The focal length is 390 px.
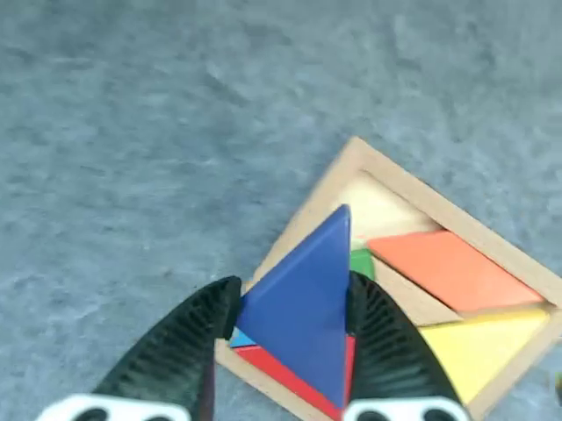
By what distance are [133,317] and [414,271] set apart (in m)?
0.137

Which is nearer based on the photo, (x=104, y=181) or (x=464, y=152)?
(x=464, y=152)

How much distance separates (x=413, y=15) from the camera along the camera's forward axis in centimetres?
16.0

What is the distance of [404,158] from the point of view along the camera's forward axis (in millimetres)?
169

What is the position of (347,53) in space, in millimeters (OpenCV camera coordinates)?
(24, -66, 166)

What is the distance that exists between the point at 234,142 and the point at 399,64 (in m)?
0.077

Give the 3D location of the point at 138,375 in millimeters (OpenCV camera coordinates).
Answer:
(-31, 34, 81)

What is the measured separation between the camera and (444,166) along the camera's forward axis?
0.549 feet

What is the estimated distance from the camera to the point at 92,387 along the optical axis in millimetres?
208

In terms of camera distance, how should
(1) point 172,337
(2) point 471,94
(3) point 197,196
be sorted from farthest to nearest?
(3) point 197,196
(2) point 471,94
(1) point 172,337

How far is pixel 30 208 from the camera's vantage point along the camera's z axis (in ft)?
0.641

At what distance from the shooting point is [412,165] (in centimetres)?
16.9

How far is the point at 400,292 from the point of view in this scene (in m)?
0.171

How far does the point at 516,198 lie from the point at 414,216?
0.042 m

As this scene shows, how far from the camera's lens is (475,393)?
0.172 metres

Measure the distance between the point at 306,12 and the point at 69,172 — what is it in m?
0.131

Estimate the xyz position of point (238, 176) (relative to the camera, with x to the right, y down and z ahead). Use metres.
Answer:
(-0.024, -0.016, 0.179)

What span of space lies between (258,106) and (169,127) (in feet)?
0.138

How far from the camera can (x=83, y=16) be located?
17.7cm

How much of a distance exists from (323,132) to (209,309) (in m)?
0.097

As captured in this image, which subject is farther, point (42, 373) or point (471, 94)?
point (42, 373)

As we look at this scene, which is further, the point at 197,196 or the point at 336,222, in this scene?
the point at 197,196

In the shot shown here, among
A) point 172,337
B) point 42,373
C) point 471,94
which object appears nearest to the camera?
point 172,337
